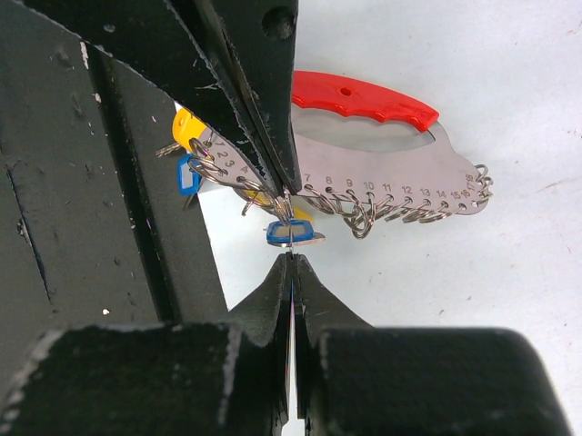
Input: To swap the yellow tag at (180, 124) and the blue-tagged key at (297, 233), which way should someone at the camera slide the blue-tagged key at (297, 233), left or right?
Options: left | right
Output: left
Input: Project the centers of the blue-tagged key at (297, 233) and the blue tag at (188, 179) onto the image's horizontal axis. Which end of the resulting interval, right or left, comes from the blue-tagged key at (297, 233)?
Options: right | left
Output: right
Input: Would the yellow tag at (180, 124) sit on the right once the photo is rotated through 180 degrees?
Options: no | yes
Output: yes
